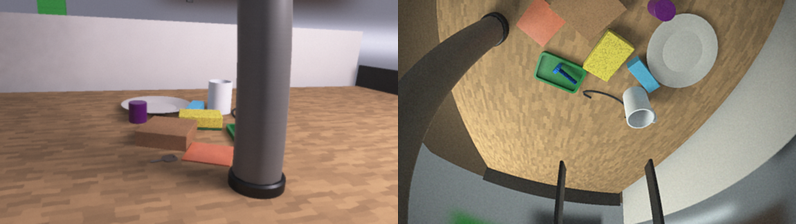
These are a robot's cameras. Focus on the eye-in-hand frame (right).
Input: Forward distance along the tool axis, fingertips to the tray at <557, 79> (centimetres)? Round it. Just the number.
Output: 30
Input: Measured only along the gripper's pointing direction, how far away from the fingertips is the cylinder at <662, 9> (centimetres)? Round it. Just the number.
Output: 24
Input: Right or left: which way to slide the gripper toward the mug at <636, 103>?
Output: right
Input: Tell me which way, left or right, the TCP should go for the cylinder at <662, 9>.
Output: right
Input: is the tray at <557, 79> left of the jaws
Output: Yep.
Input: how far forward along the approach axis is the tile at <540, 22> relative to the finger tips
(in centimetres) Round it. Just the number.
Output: 30
